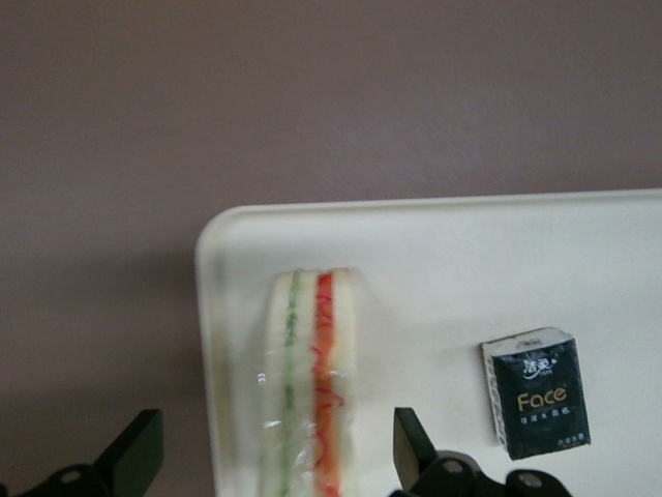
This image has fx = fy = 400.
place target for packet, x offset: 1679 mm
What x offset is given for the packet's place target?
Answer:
The x offset given for the packet's place target is 1679 mm.
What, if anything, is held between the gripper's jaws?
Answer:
Nothing is clearly held
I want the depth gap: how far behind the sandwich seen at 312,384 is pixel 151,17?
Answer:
About 43 millimetres
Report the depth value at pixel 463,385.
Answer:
About 279 millimetres
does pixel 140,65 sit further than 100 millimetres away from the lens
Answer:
Yes
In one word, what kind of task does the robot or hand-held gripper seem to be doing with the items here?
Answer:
Picking
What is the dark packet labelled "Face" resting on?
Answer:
A white tray
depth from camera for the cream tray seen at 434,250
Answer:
About 272 millimetres
